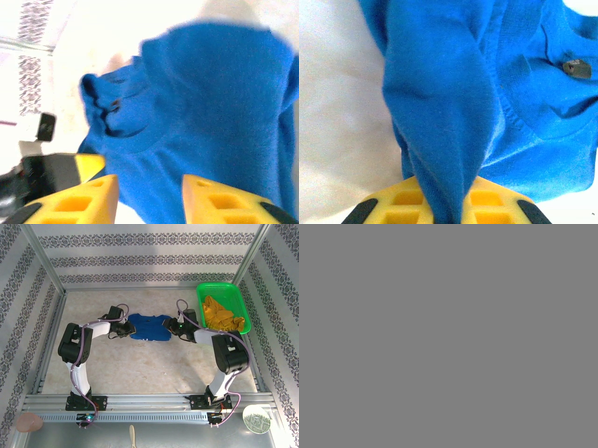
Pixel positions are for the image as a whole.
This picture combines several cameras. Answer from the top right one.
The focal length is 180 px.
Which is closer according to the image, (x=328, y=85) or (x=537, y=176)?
(x=328, y=85)

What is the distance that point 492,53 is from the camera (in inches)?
3.97

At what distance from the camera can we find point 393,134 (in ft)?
0.295

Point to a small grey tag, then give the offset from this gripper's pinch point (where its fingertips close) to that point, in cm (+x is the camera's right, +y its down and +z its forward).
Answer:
(577,69), offset (9.7, -6.7, 4.1)

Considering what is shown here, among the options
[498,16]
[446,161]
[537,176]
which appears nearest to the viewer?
[446,161]

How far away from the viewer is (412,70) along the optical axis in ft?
0.248

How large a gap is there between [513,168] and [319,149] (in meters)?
0.118

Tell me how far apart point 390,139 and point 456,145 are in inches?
1.42

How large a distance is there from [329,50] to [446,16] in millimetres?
50

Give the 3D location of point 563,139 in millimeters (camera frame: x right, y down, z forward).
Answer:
(98, 21, 152)

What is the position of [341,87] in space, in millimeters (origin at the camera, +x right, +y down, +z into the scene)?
(-41, -10, 72)

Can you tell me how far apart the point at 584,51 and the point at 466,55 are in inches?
4.52

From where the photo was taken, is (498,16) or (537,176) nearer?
(498,16)

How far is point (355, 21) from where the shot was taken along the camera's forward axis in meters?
0.070

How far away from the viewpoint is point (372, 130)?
3.27 inches

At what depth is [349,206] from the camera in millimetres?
84

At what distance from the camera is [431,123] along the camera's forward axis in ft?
0.236

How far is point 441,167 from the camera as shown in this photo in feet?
0.212
